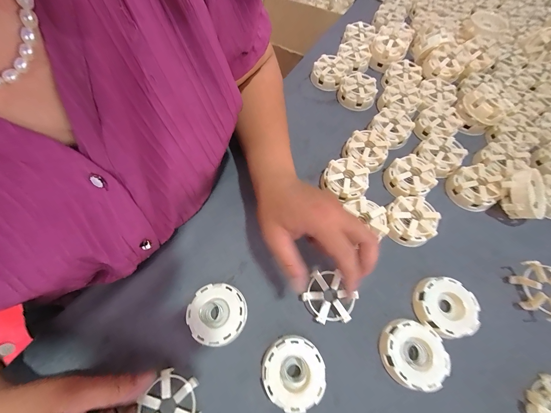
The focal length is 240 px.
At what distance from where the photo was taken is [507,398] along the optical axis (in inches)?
10.29

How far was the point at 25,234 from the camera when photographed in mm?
193

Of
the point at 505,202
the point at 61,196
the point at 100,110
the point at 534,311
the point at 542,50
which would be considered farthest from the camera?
the point at 542,50

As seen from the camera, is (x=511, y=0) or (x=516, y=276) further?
(x=511, y=0)

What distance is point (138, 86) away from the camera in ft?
0.667

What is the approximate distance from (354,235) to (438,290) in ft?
0.509

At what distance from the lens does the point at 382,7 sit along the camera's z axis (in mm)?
546

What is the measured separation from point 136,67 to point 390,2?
634mm

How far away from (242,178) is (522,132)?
17.83 inches

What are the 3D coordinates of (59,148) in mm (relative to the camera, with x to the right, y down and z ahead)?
(-172, -46, 194)

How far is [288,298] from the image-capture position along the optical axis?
0.300m

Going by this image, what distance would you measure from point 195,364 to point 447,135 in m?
0.481

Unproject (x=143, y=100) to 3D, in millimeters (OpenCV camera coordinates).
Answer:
(-114, -92, 211)

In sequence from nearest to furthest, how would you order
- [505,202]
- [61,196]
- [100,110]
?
[100,110] → [61,196] → [505,202]

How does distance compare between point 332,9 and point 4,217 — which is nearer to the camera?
point 4,217

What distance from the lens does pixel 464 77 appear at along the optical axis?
18.42 inches

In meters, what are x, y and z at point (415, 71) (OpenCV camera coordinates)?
(0.262, -0.253, 0.455)

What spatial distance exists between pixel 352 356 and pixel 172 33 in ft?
1.189

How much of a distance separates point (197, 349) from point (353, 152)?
0.337 m

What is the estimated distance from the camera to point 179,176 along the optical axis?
263 mm

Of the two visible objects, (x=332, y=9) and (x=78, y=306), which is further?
(x=332, y=9)

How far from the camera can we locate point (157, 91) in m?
0.211

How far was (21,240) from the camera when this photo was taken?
193 mm
